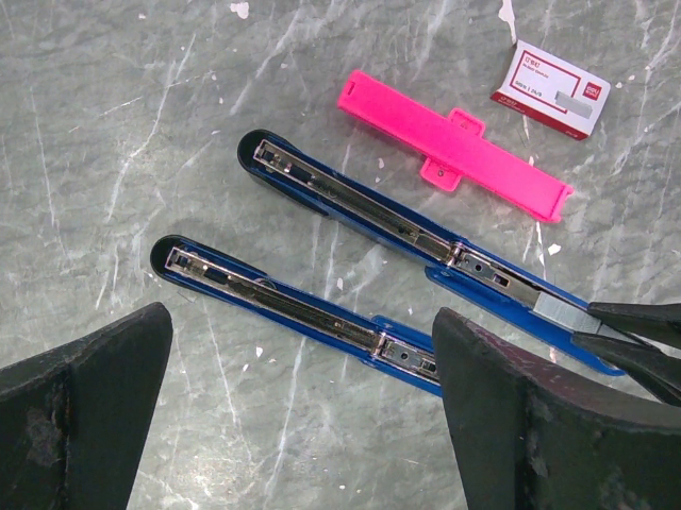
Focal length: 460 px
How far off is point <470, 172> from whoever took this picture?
290 mm.
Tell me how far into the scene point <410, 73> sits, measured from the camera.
305 mm.
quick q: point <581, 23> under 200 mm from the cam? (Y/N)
N.
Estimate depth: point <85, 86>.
284 mm.
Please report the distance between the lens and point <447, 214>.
305 mm.
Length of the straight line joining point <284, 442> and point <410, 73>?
253 mm.
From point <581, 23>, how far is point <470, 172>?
138 mm.
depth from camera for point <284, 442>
289 mm.
